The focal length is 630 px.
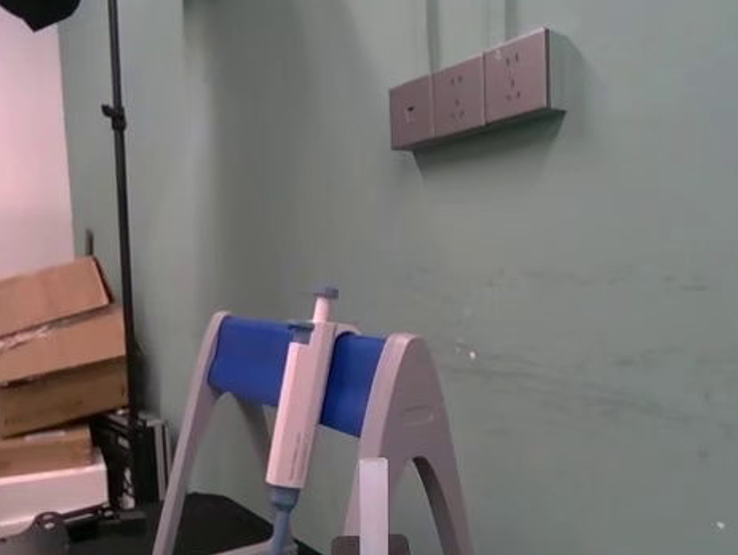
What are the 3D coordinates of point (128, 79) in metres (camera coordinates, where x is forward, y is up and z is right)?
(1.841, 0.578, -0.703)

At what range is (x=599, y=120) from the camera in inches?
27.78

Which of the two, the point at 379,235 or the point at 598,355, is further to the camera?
the point at 379,235

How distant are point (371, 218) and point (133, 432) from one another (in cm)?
58.8

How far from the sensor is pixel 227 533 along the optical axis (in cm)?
72.9

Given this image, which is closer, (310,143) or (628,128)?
(628,128)

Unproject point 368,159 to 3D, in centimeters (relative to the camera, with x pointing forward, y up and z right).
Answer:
(100.7, 18.4, -0.2)

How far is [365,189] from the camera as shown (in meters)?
1.017

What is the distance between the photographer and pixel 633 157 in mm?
677

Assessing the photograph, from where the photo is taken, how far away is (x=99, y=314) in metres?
1.768

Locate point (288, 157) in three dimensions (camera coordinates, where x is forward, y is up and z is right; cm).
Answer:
(118.8, 22.2, -15.2)

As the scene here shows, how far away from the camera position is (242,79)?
4.317 ft

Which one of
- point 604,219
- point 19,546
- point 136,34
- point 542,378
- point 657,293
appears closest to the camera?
point 19,546

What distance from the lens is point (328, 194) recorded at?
1095mm

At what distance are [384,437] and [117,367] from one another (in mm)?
1597

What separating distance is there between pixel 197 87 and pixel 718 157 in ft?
3.876

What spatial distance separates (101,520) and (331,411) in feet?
0.630

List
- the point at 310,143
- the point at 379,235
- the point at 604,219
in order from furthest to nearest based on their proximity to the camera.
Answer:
the point at 310,143
the point at 379,235
the point at 604,219

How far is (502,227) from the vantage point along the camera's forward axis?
0.809m

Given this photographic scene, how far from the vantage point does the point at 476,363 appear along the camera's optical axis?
84.4 cm

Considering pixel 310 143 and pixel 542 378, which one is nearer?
pixel 542 378

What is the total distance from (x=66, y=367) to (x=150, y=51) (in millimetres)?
886

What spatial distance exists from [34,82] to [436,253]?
81.40 inches
